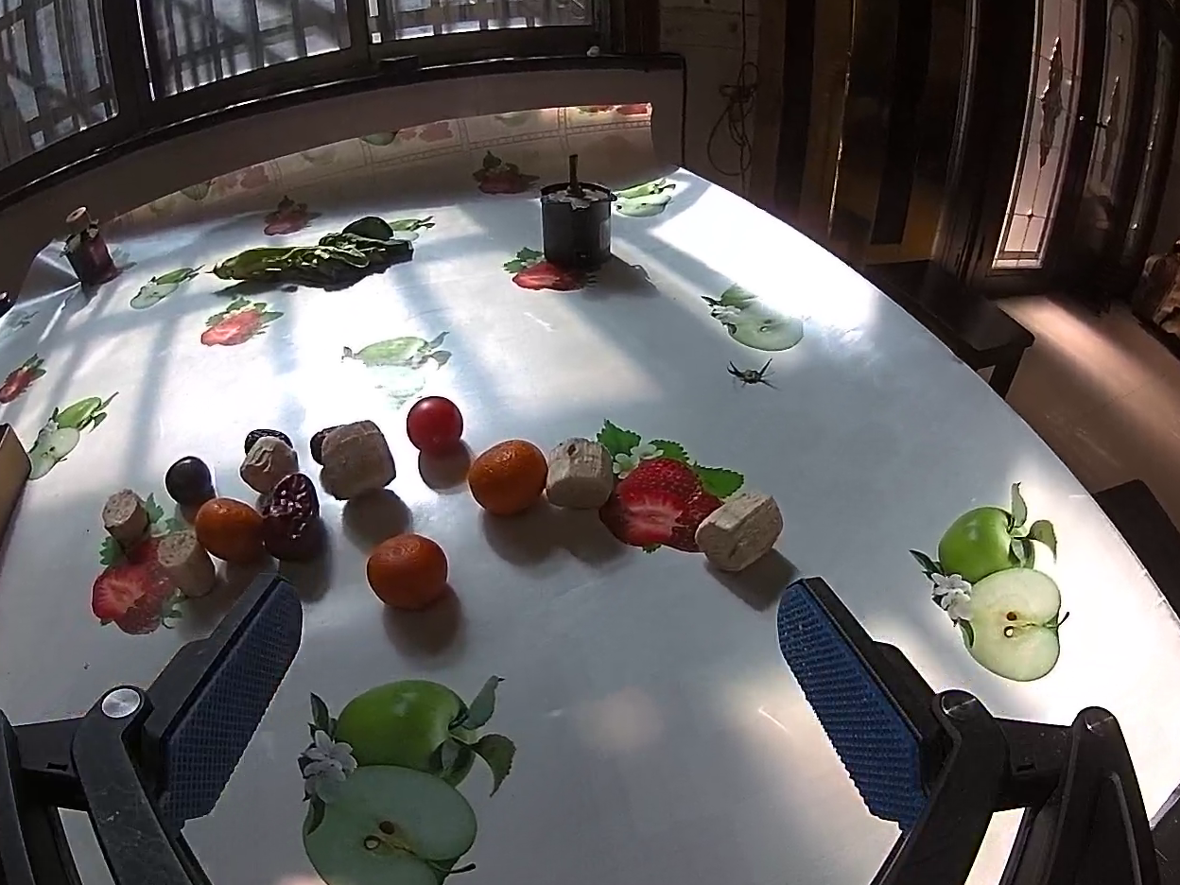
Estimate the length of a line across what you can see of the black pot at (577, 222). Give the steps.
True span ≈ 6.0 cm
Edge pixels: (540, 210), (612, 216)
Span in the image = √((612 - 540)² + (216 - 210)²) = 72 px
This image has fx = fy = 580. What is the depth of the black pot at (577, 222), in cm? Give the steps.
Depth = focal length × true span / span in the image = 580 × 6.0 / 72 = 48.3 cm
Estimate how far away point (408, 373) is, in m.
0.361
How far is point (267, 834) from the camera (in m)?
0.146
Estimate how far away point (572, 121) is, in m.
0.656
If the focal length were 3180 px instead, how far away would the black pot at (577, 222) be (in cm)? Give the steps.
Depth = focal length × true span / span in the image = 3180 × 6.0 / 72 = 265.0 cm
